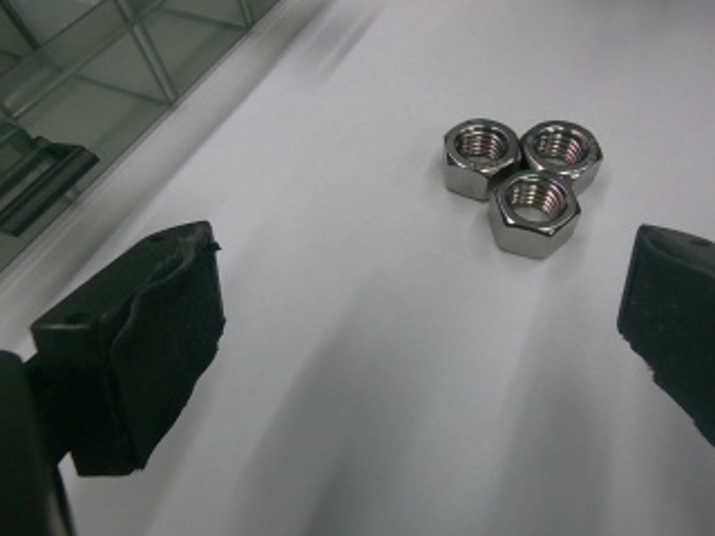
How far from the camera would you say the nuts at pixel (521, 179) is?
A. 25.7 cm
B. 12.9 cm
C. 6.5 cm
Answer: B.
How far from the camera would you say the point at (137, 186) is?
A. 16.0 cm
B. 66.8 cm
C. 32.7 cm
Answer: A.
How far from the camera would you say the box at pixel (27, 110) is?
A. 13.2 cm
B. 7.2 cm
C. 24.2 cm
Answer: A.
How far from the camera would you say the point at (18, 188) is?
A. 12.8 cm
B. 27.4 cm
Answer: A.
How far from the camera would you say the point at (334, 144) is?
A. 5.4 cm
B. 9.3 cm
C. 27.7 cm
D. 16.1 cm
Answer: D.
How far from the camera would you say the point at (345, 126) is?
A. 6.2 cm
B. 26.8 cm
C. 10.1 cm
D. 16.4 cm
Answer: D.
